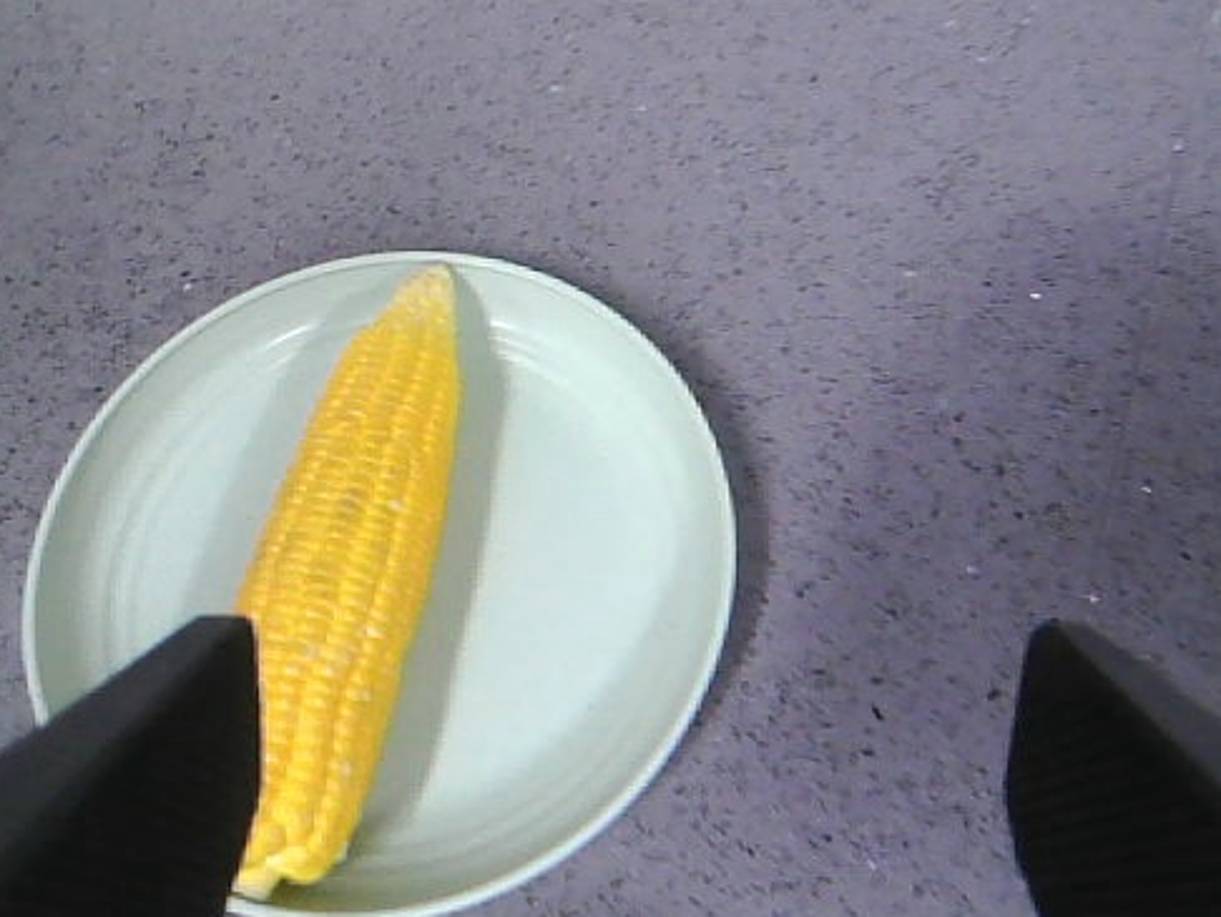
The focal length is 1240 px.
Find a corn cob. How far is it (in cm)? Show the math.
Pixel: (337, 579)
Endpoints: (247, 892), (427, 269)
Apparent size = sqrt((427 - 247)**2 + (892 - 269)**2) = 648 px
True size ~ 18.0 cm
Distance from the camera = focal length * true size / apparent size = 1240 * 18.0 / 648 = 34.4 cm
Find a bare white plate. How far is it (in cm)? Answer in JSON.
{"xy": [574, 629], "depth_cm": 35.6}
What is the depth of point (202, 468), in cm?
37.8
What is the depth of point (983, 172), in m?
0.437
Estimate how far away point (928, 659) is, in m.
0.358
